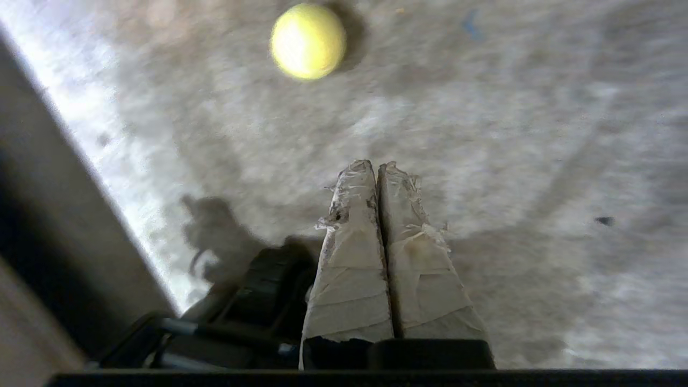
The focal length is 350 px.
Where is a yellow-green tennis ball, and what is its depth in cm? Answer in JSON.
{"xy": [309, 35], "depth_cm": 30.3}
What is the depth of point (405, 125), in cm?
37.3
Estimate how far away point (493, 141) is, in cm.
35.2
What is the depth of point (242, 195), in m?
0.503
